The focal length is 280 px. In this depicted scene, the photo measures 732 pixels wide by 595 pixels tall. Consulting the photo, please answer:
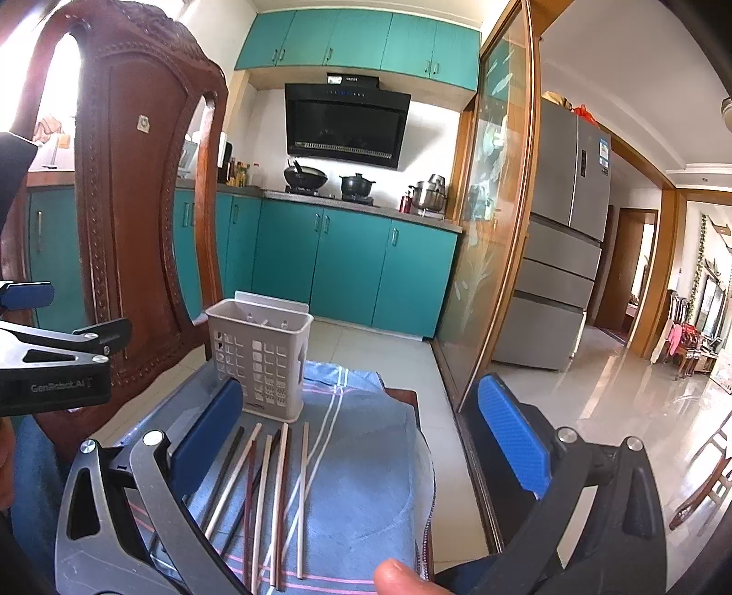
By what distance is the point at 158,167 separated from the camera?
0.29 metres

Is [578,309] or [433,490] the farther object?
[578,309]

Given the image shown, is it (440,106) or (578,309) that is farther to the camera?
(440,106)

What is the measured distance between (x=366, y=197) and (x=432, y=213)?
1.745ft

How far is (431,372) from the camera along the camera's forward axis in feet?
4.95

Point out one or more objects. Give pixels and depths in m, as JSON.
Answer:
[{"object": "holder", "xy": [259, 362], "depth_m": 0.363}, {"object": "chopsticks", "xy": [279, 489], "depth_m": 0.260}, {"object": "cloth", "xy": [366, 481], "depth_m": 0.304}]

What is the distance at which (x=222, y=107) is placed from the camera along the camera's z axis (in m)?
0.40

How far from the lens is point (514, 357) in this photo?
166.6 cm

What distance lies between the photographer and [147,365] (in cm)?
29.5

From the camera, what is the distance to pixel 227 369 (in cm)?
37.4

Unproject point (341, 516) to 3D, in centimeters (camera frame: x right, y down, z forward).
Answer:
(-2.2, 24.6, 24.5)

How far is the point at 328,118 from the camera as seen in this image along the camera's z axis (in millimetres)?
1749

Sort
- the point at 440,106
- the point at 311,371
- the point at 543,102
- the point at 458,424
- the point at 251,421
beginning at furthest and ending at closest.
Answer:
the point at 440,106, the point at 543,102, the point at 458,424, the point at 311,371, the point at 251,421

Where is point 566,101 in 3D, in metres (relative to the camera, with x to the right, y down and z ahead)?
(1.521, -1.454, 1.282)

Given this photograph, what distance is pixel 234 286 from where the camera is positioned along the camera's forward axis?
5.149 feet

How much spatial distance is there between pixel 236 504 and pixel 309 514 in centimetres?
8.2

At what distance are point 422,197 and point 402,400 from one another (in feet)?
5.82

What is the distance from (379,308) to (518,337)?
947mm
